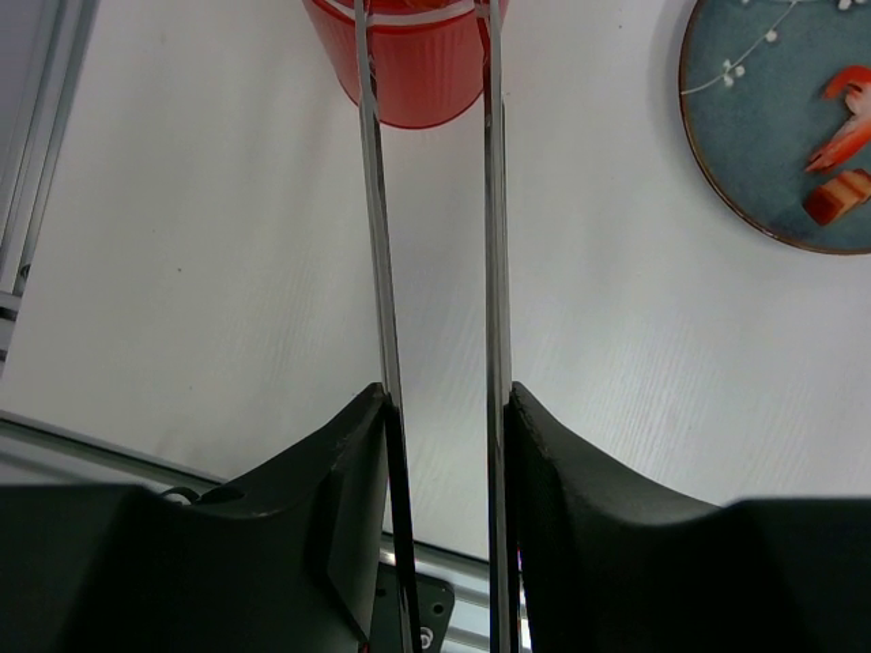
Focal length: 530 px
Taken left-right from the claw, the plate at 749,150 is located 7.5 inches to the right.
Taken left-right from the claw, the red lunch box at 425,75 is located 0.4 inches to the left.
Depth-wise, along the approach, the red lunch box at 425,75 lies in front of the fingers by 7.1 inches.
